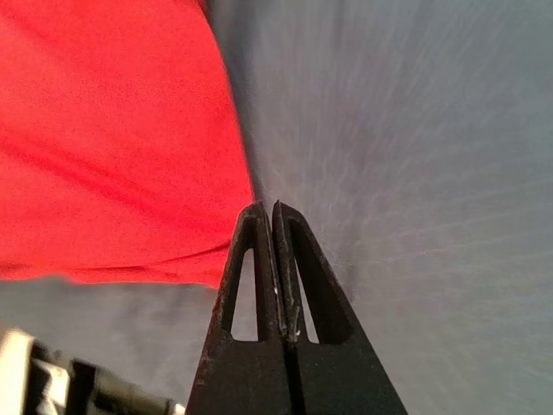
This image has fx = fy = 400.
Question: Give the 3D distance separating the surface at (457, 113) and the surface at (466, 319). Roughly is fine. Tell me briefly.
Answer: About 95 millimetres.

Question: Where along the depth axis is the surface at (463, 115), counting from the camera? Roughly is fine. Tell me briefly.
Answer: The camera is 179 millimetres from the surface at (463, 115).

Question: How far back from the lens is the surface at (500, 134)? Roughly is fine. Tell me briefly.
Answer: Looks like 179 millimetres.

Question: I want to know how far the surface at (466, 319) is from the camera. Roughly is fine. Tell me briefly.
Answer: It's 198 millimetres away.

